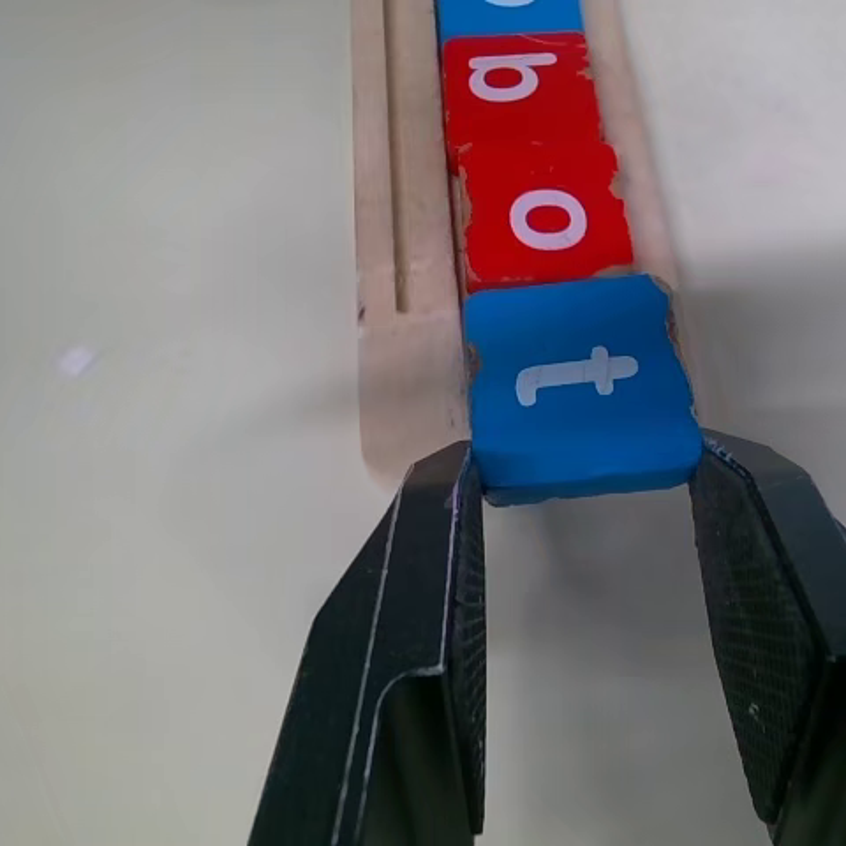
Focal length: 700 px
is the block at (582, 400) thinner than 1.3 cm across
No
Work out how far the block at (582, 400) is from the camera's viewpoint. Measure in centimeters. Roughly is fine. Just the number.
10
